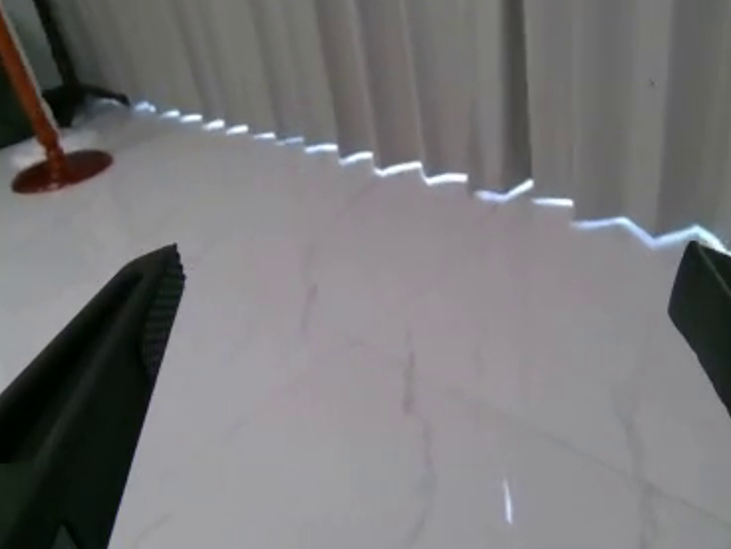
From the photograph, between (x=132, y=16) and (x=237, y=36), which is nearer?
(x=237, y=36)

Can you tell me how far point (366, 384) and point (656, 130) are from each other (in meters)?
0.827

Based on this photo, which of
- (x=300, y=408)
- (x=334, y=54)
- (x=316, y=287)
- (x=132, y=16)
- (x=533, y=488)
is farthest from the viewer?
(x=132, y=16)

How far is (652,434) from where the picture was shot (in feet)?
3.508

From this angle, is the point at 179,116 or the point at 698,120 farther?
the point at 179,116

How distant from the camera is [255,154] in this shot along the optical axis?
2.348m

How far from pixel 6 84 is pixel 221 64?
1.053 metres

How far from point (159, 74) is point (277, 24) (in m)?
0.921

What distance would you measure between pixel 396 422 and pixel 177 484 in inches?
16.17

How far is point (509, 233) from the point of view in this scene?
1.626 metres

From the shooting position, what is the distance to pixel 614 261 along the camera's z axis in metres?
1.457

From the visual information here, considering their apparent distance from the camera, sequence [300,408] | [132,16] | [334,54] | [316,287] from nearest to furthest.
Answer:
[300,408]
[316,287]
[334,54]
[132,16]

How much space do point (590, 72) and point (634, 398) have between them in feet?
2.383

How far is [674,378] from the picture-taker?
1.159 metres

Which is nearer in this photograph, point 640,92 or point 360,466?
point 360,466

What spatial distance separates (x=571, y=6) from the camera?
1402 millimetres

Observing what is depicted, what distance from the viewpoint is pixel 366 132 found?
2.082 m

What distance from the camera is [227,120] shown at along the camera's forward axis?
259.7 cm

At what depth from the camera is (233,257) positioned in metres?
1.791

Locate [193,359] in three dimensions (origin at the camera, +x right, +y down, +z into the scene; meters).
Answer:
(-0.389, 0.192, 1.455)

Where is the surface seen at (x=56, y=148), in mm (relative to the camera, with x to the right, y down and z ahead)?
(-1182, -481, 2469)

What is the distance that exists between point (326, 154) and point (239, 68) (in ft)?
1.575

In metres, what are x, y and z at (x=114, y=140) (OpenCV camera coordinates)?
(-1.070, -0.569, 2.749)
